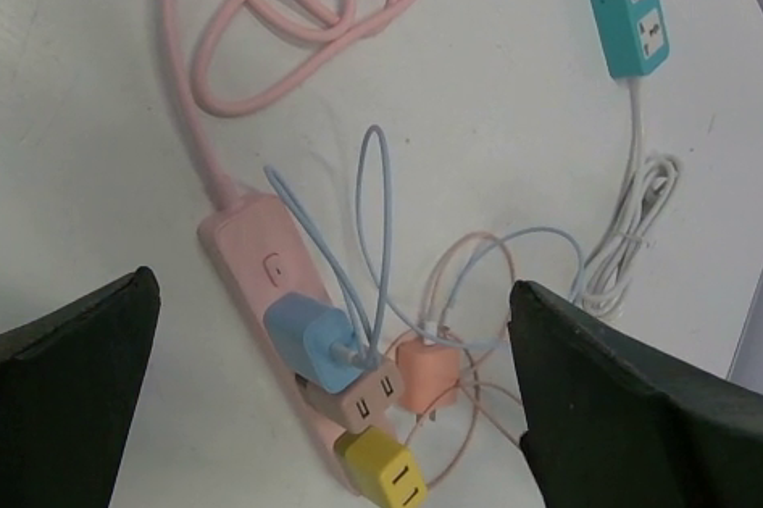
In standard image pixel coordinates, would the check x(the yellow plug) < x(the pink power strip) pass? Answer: no
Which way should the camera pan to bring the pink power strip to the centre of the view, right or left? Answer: left
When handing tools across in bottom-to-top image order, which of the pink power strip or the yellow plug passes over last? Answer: the pink power strip
